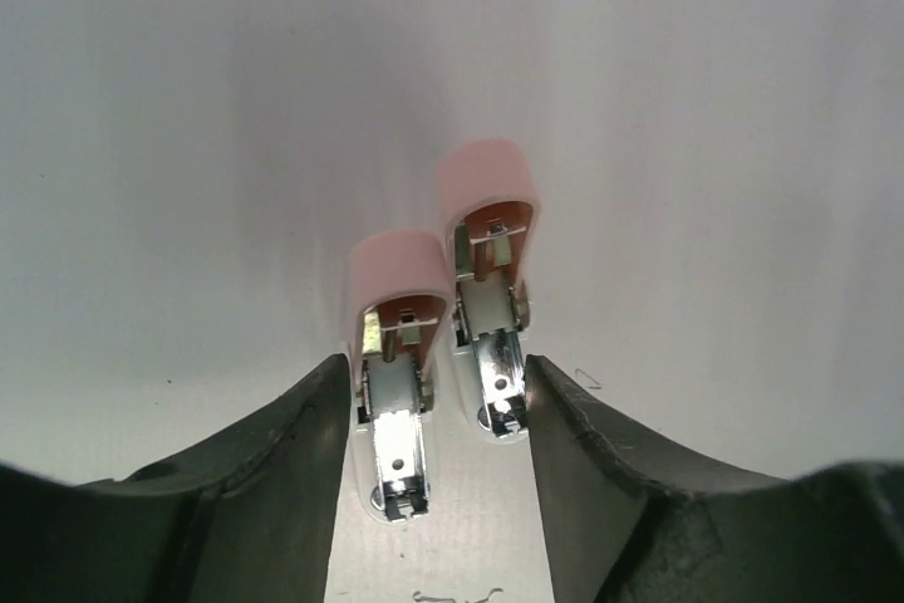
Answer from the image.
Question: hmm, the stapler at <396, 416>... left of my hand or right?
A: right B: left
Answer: B: left

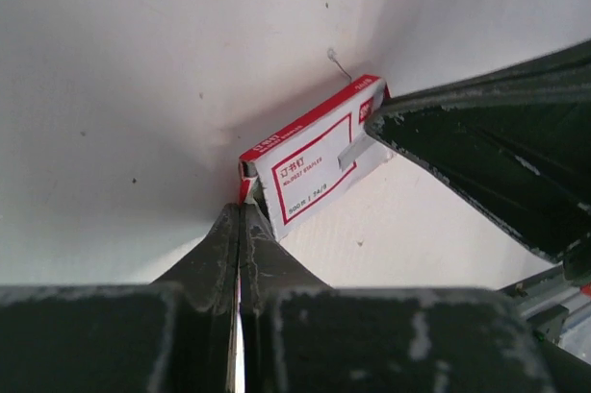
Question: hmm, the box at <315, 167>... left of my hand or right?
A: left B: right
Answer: B: right

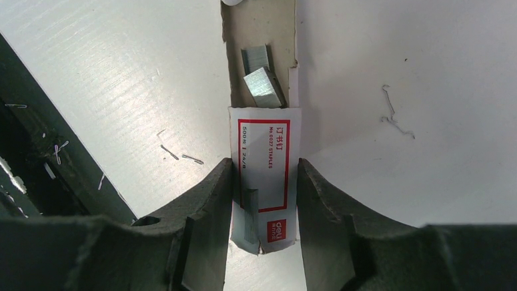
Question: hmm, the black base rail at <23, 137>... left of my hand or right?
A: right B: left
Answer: B: left

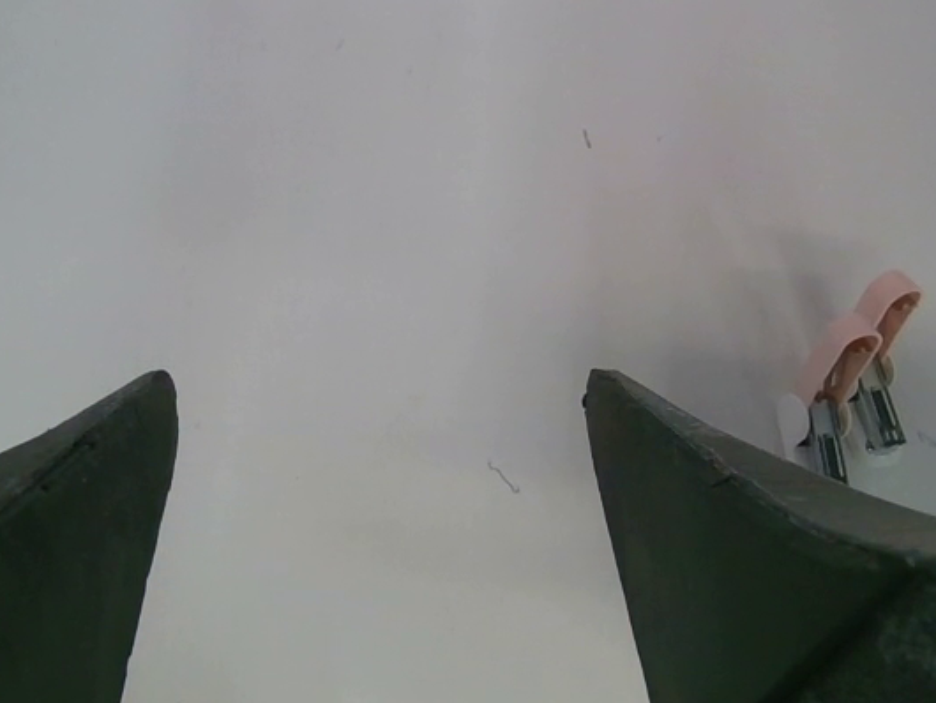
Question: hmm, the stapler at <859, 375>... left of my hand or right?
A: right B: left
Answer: A: right

